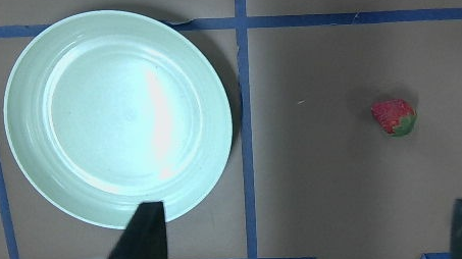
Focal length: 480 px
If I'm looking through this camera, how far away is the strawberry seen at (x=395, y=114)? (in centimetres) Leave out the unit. 40.5
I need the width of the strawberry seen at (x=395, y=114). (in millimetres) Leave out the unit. 30
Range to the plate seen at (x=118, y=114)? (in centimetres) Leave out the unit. 42.8
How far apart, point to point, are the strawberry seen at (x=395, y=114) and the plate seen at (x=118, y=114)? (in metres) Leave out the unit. 0.243
